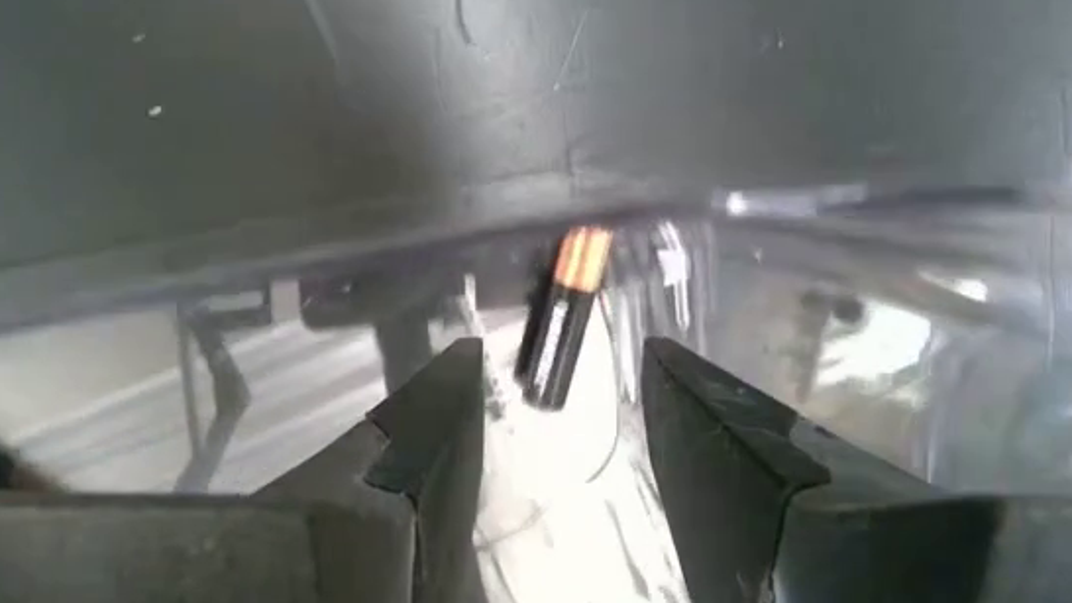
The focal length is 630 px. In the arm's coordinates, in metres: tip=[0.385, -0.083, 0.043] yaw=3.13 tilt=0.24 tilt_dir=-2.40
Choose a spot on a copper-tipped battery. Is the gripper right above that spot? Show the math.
Copper-tipped battery: pixel (554, 332)
Where the gripper would land: (510, 298)
Offset right in the picture ≈ 0.009 m
Offset up in the picture ≈ -0.008 m
Picture right, in the arm's axes = (cos(yaw), sin(yaw)) = (cos(3.13), sin(3.13)) = (-1.000, 0.012)
Picture up, in the arm's axes = (-sin(yaw), cos(yaw)) = (-0.012, -1.000)
Move = offset right × picture right + offset up × picture up = 0.009 × (-1.000, 0.012) + (-0.008) × (-0.012, -1.000) = (-0.009, 0.008) m
Goal = tip + move = (0.385, -0.083) + (-0.009, 0.008) = (0.376, -0.075) m
Length of the move = √((-0.009)² + 0.008²) = 0.012 m
Lined up (within 0.02 m)? 0.012 < 0.02, so yes
